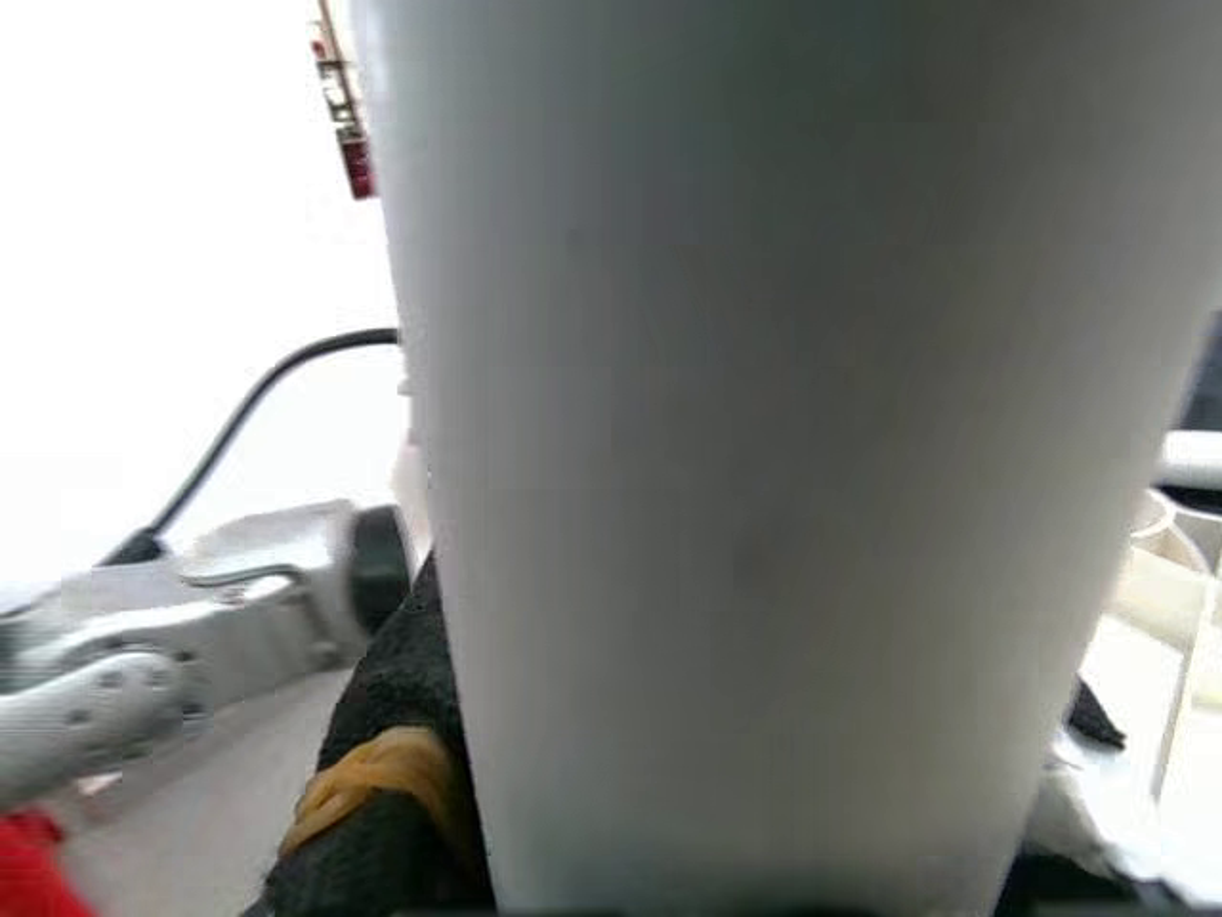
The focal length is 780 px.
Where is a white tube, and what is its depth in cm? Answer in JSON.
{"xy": [808, 304], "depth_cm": 4.3}
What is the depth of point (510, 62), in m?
0.042
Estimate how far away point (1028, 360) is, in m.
0.045
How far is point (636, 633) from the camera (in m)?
0.053
